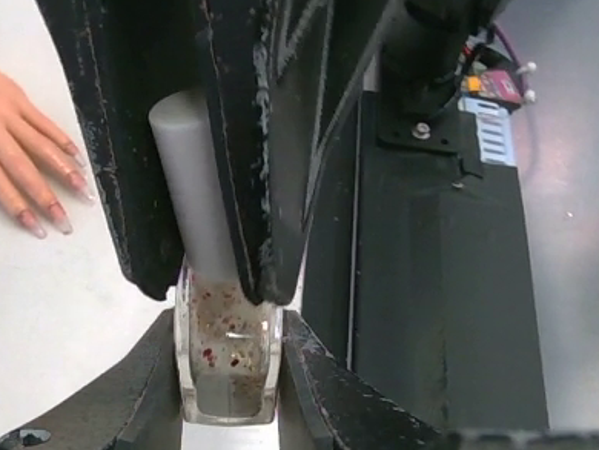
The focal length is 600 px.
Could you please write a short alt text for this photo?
Black gripper jaws hold a small clear bottle with a grey cap above a white surface, with a hand nearby.
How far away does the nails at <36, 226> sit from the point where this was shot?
40.6 centimetres
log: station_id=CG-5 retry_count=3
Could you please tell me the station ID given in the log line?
CG-5
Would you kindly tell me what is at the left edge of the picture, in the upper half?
It is a hand, or a lifelike model of one, with its fingers spread on the white surface.
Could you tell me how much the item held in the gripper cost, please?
The photo can't show its price.
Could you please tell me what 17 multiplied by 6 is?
It is 102.
